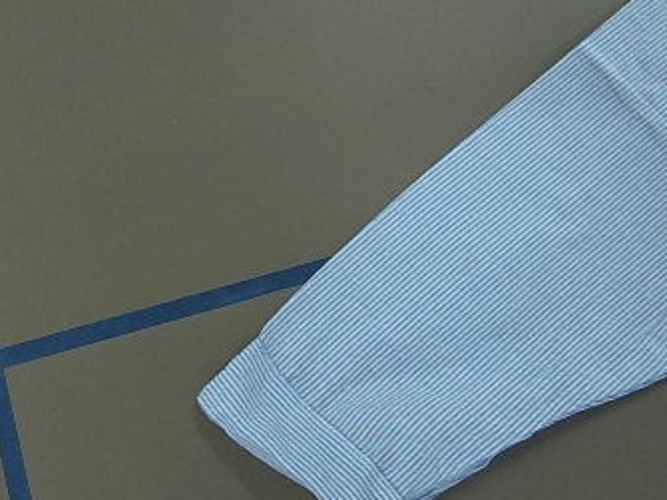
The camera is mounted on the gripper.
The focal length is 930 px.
What's the spatial distance between the spot at (44, 130) and the spot at (425, 72)? Use mm. Answer in JSON.
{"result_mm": 208}
The spot at (222, 315) from the spot at (206, 88), distance? Use mm. Answer in JSON.
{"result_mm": 123}
Give me the depth of the spot at (425, 72). Use mm. Answer in JSON.
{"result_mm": 509}
Estimate the camera's range to the spot at (297, 275). Use mm. Answer in JSON.
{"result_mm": 479}
Give me the range from the camera to the spot at (222, 315). Use mm. Answer in JSON.
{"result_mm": 470}
What's the depth to the spot at (664, 114)? Use mm. Answer in JSON.
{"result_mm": 519}
